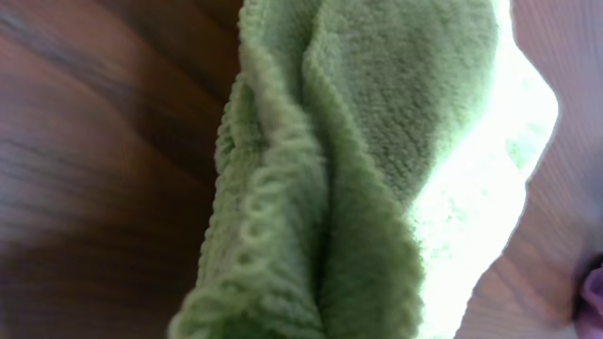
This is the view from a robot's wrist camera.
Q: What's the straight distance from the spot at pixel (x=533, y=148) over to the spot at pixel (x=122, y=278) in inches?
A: 6 in
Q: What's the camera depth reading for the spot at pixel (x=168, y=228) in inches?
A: 3 in
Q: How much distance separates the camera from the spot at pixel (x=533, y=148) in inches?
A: 5 in
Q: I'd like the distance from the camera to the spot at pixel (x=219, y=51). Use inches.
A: 3 in
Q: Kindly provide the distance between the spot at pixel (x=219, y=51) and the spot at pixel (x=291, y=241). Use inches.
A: 2 in
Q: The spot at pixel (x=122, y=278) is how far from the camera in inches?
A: 3 in
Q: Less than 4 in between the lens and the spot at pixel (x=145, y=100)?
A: yes
